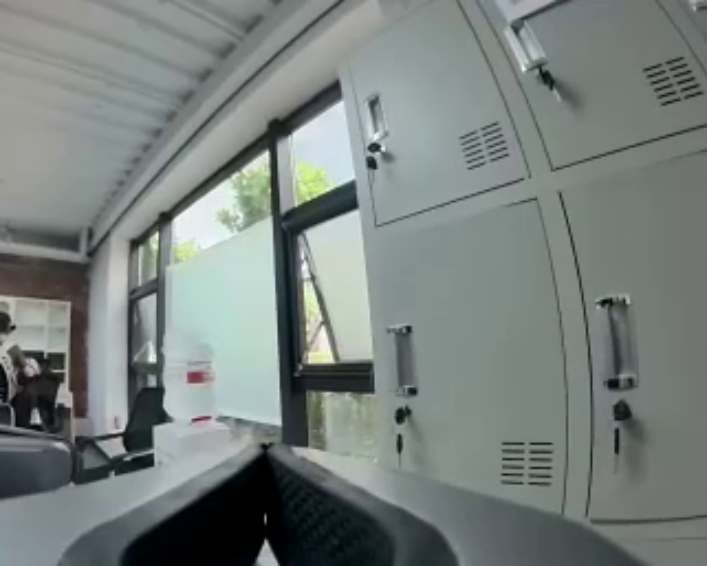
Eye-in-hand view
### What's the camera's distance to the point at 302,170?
That's 1.85 metres.

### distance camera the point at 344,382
Roughly 1.43 metres.

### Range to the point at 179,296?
Depth: 2.47 metres.

